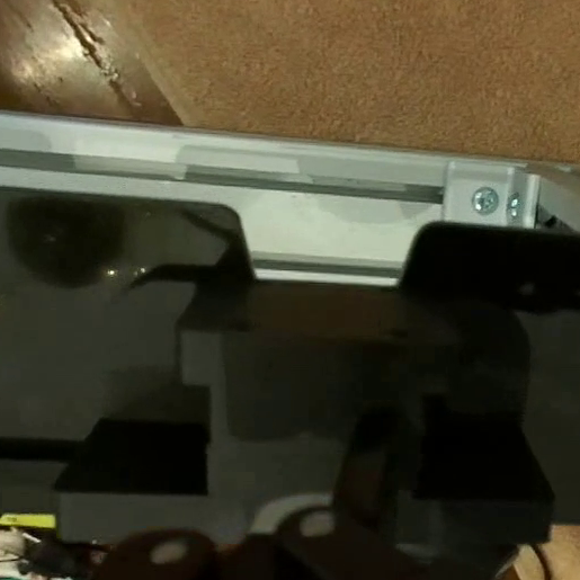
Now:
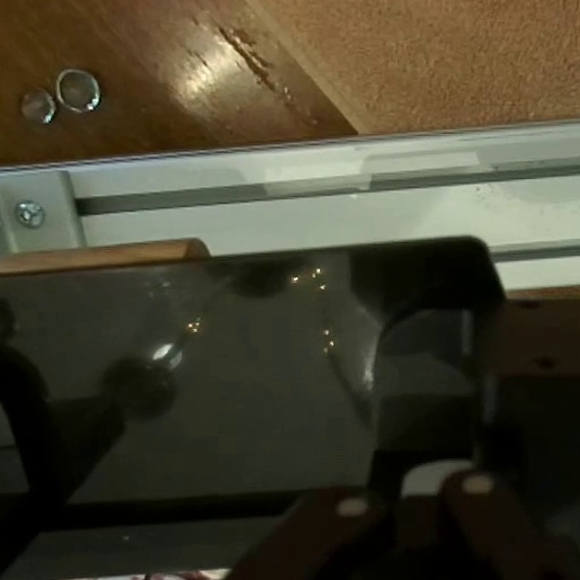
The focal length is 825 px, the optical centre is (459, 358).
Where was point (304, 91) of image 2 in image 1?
[132, 73]
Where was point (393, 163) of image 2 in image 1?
[211, 157]
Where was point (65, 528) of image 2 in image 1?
out of view
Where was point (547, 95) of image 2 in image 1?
[376, 121]
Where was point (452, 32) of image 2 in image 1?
[290, 44]
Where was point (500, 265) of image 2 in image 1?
[308, 274]
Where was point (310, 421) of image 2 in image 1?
[37, 365]
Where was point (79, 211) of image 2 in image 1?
out of view
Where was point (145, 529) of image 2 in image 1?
out of view
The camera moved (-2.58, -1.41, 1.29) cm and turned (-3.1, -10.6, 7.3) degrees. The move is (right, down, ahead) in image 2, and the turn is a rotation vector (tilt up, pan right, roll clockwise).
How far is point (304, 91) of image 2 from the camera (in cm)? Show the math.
Same point in image 1: (132, 73)
Lens distortion: small
Corrected for the turn = (132, 73) rotated by (3.1, 10.6, -7.3) degrees = (259, 73)
Parallax in x = 259 - 304 = -45 px
Pixels from centre = 259 - 459 = -200 px
Depth = (focal length · move right - pixels from centre · move ahead) / parallax = (825 · (-2.58) - (-200) · 1.29) / (-45) = (-2128.5 - (-258)) / (-45) = -1870.5 / (-45) = 41.6 cm
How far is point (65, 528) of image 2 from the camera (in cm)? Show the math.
Same point in image 1: out of view, so can't triangulate
Estimated depth ≈ 19.8 cm
